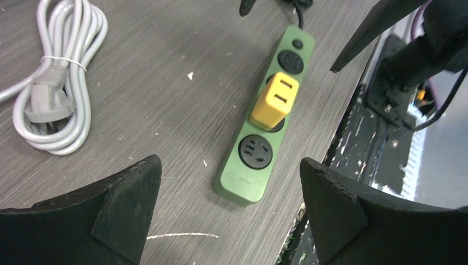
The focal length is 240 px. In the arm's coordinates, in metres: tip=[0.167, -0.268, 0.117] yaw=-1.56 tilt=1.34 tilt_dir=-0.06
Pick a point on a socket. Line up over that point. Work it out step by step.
Socket: at (241, 181)
Spot straight below the gripper: (201, 194)
Offset right in the picture: about 0.032 m
Offset up in the picture: about 0.008 m
Picture right, in the arm's axes = (cos(yaw), sin(yaw)) = (cos(-1.56), sin(-1.56)) = (0.011, -1.000)
Picture up, in the arm's axes = (-sin(yaw), cos(yaw)) = (1.000, 0.011)
Move = offset right * picture right + offset up * picture up = 0.032 * (0.011, -1.000) + 0.008 * (1.000, 0.011) = (0.008, -0.032) m
Goal = tip + move = (0.167, -0.268) + (0.008, -0.032) = (0.175, -0.300) m
Distance to move = sqrt(0.008^2 + (-0.032)^2) = 0.033 m
Lined up before moving (within 0.02 m)? 0.033 >= 0.02, so no
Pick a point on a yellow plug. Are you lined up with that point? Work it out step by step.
Yellow plug: at (277, 97)
Spot straight below the gripper: (201, 194)
Offset right in the picture: about 0.051 m
Offset up in the picture: about 0.074 m
Picture right, in the arm's axes = (cos(yaw), sin(yaw)) = (cos(-1.56), sin(-1.56)) = (0.011, -1.000)
Picture up, in the arm's axes = (-sin(yaw), cos(yaw)) = (1.000, 0.011)
Move = offset right * picture right + offset up * picture up = 0.051 * (0.011, -1.000) + 0.074 * (1.000, 0.011) = (0.075, -0.050) m
Goal = tip + move = (0.167, -0.268) + (0.075, -0.050) = (0.242, -0.318) m
Distance to move = sqrt(0.075^2 + (-0.050)^2) = 0.090 m
Lined up (within 0.02 m)? 0.090 >= 0.02, so no
